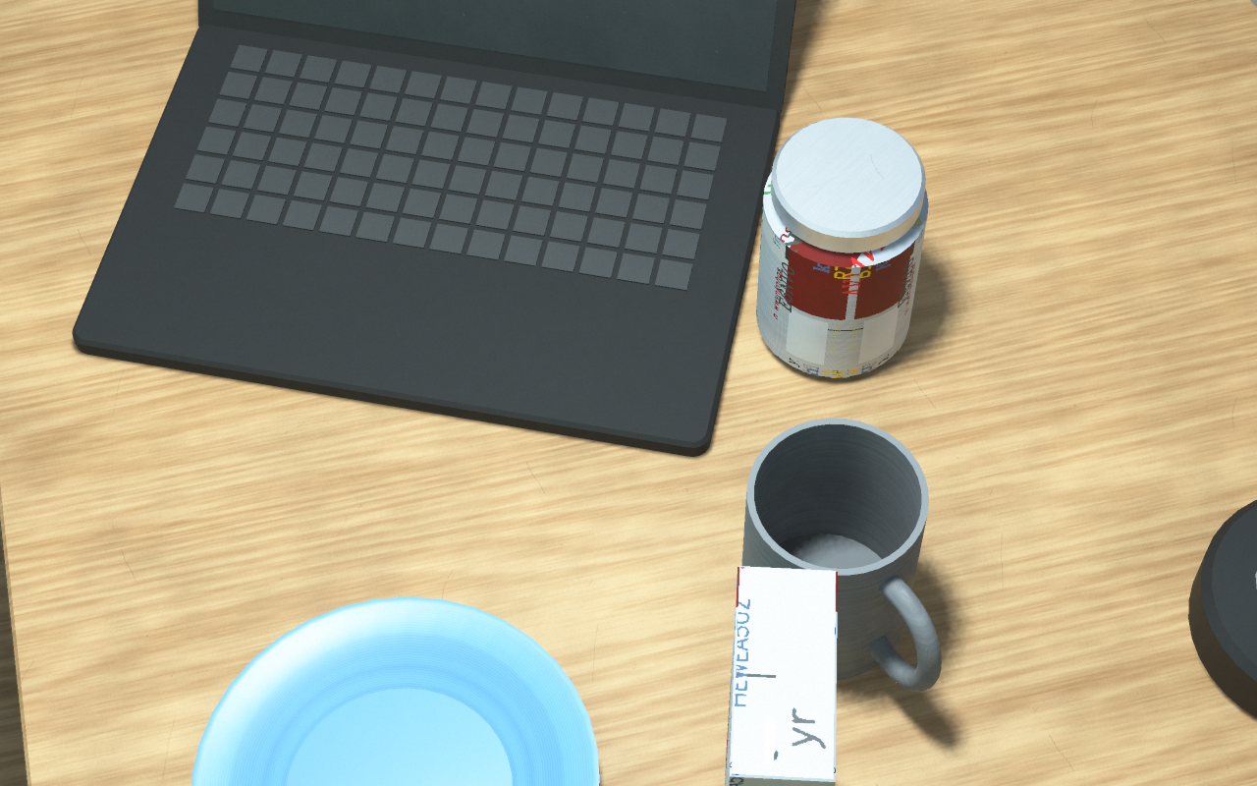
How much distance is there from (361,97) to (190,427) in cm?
20.8

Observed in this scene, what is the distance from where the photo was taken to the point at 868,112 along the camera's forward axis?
3.795 ft

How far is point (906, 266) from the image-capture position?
1003 mm

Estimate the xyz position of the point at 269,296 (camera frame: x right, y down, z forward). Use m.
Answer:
(-0.176, -0.047, 1.082)

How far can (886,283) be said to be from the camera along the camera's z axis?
1.002m

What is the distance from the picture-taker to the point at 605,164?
1124 mm

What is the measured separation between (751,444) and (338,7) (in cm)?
33.0

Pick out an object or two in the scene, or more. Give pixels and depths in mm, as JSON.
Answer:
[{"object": "box", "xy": [783, 679], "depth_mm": 786}, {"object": "jar", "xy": [841, 247], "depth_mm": 977}]

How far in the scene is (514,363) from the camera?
1.058 m

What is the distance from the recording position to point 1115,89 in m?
1.163

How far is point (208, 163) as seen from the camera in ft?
3.695

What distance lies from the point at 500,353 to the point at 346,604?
0.479 feet

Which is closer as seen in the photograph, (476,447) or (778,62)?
(476,447)

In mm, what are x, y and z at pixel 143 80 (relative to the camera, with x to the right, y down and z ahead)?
(-258, -167, 1175)

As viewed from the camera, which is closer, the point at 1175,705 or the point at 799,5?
the point at 1175,705

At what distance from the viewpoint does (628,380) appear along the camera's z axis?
105.2cm

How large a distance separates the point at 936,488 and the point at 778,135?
0.735ft

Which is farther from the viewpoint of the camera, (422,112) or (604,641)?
(422,112)
